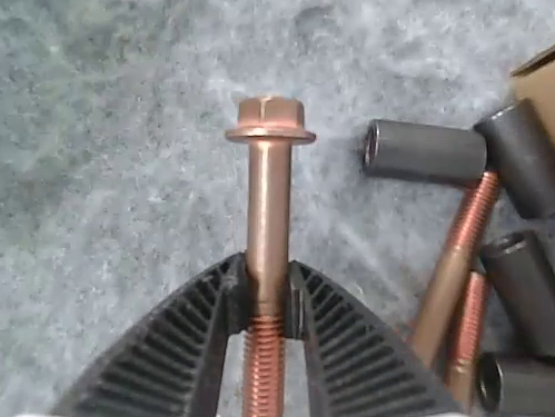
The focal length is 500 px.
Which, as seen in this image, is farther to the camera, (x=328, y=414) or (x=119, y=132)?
(x=119, y=132)

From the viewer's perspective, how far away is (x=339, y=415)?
3.28 inches

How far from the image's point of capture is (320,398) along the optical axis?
3.43 inches

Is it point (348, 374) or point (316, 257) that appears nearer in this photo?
point (348, 374)

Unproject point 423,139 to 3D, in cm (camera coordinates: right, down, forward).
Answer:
(4.7, -2.2, 16.0)

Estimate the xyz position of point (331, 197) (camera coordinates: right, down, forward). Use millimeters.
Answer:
(18, -4, 168)

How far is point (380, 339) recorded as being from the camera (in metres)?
0.10

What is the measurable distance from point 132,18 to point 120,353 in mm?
120

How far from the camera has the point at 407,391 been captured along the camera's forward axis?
0.09 metres

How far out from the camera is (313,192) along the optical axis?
0.17 meters

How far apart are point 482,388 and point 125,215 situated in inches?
4.93

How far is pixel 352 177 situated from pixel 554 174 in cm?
6.4

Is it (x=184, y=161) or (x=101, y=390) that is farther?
(x=184, y=161)

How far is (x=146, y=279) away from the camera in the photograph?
165mm

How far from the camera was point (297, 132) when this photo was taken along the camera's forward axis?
121 millimetres

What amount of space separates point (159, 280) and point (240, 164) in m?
0.05

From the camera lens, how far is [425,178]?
0.537 feet
